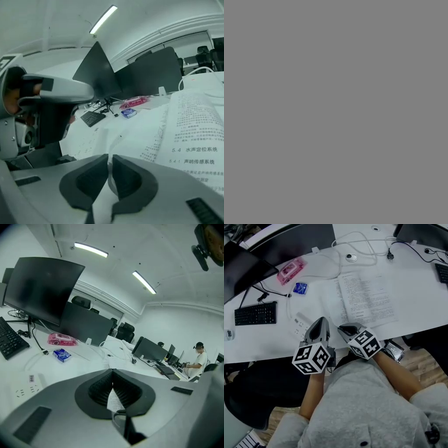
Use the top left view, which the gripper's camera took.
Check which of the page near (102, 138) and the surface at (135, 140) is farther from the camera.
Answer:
the page near (102, 138)
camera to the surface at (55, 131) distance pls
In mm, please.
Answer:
about 105 mm
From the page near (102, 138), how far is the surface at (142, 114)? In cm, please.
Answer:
about 20.1 cm
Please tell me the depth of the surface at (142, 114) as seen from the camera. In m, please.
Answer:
about 0.332 m
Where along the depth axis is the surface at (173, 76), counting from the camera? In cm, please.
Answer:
about 33.1 cm
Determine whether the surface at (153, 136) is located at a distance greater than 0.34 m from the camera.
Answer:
no
